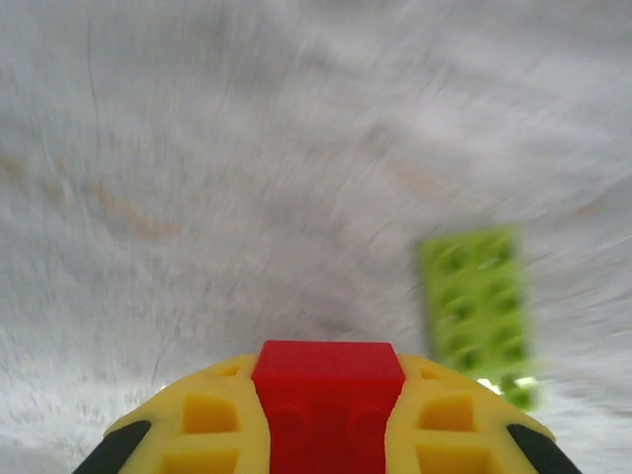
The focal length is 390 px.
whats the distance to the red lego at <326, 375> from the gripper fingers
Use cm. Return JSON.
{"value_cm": 2.0}
